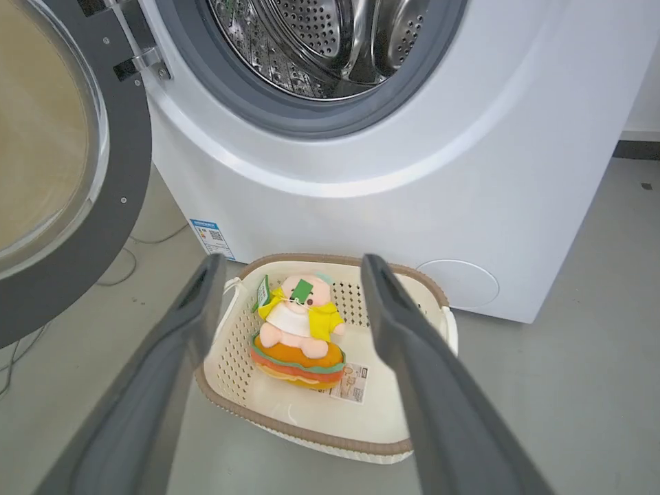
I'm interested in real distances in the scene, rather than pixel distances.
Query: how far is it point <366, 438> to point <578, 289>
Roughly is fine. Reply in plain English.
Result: Best guess: 42 cm.
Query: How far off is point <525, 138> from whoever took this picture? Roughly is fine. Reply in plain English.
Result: Around 34 cm.
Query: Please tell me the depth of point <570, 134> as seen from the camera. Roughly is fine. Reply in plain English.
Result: Looks like 32 cm.
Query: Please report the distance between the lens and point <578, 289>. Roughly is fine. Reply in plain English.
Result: 59 cm from the camera.
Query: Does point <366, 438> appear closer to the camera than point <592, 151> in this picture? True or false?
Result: False.
